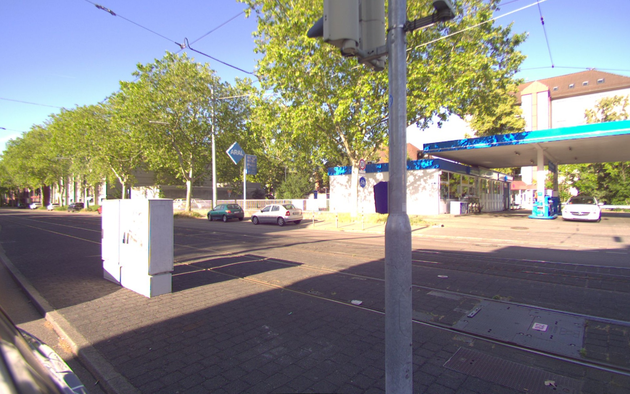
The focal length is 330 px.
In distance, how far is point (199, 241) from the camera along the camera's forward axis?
11449mm

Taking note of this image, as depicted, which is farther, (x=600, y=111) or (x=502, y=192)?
(x=600, y=111)

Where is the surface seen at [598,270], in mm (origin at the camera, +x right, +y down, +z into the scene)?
(5488, 1375, 6234)

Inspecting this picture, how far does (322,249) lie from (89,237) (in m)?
10.1

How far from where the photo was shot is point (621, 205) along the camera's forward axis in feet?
121

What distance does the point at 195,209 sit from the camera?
36.7 meters

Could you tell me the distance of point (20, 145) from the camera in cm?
5966

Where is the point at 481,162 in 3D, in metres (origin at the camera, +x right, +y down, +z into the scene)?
(15.34, -2.89, 29.36)

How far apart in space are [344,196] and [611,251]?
64.3 feet

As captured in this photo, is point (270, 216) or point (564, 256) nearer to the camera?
point (564, 256)

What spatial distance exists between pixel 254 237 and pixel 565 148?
70.7ft

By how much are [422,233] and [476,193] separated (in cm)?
1711

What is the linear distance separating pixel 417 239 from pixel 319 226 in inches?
322

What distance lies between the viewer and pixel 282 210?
21362 mm

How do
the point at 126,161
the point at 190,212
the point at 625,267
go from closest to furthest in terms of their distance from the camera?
the point at 625,267, the point at 190,212, the point at 126,161

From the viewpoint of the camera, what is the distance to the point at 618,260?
293 inches

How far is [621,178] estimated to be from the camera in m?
36.5

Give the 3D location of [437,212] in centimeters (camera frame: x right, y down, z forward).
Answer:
(882, 115, 2273)

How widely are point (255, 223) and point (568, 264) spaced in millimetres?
18683

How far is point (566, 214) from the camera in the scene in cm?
1901

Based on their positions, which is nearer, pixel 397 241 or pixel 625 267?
pixel 625 267

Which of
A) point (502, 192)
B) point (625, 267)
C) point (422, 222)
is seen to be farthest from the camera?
point (502, 192)

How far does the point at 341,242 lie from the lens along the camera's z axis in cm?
1092
